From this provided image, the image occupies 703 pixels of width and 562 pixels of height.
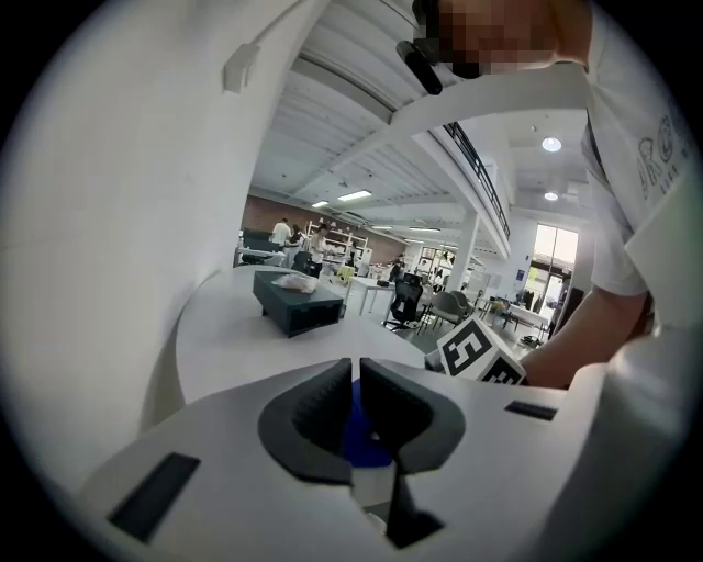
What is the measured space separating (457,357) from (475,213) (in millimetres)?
3561

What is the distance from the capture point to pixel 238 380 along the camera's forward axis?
218mm

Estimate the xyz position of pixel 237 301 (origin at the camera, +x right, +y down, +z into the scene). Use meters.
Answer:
(-0.358, 0.071, 0.464)

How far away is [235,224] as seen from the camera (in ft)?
4.268

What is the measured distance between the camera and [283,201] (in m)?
4.475

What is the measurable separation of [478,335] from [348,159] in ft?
9.396

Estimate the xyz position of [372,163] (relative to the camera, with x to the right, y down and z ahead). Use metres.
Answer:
(0.369, -1.963, 2.452)

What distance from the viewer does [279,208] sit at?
4.486 metres

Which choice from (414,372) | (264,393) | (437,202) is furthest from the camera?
(437,202)

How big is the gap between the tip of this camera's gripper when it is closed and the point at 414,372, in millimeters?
40

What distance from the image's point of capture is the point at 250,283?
64.2 centimetres

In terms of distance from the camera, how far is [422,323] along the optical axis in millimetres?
2972

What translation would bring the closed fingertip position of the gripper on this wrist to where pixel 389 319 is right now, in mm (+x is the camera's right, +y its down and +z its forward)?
(788, 798, 3229)

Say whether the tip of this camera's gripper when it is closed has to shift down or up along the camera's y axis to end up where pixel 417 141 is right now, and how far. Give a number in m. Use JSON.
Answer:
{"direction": "up", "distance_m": 1.569}

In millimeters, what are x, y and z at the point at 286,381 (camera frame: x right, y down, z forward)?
(-31, 49, 70)

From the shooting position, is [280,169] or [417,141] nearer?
[417,141]

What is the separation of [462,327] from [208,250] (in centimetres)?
80.9

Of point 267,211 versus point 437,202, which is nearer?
point 437,202

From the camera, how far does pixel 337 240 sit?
4609mm

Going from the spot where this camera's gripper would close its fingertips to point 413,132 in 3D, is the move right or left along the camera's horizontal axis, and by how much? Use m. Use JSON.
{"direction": "right", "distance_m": 0.615}

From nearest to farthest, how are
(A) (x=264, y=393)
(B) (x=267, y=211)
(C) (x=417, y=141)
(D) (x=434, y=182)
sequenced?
(A) (x=264, y=393), (C) (x=417, y=141), (D) (x=434, y=182), (B) (x=267, y=211)

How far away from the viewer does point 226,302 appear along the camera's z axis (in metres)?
0.433

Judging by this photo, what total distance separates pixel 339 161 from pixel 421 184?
5.135ft

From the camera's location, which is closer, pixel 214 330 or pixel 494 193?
pixel 214 330

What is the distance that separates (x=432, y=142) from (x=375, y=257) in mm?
3244

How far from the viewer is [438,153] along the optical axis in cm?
162.9

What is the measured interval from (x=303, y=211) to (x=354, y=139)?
125.66 inches
